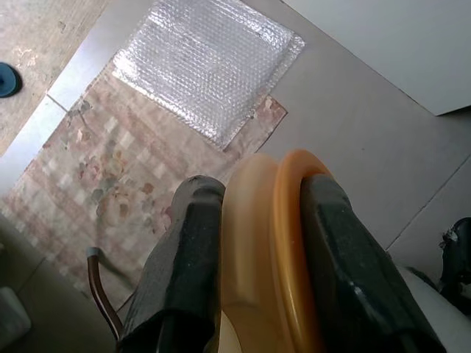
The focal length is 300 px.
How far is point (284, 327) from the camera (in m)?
0.062
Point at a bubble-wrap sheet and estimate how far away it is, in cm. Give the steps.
Location: (210, 67)
Opposite edges: (147, 15), (262, 94)
Span in the image = sqrt((262 - 147)^2 + (94 - 15)^2) = 140 px
Physical span ≈ 31.8 cm
Depth = focal length * physical span / span in the image = 300 * 31.8 / 140 = 68.1 cm
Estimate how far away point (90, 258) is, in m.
0.683
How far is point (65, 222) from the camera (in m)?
0.722
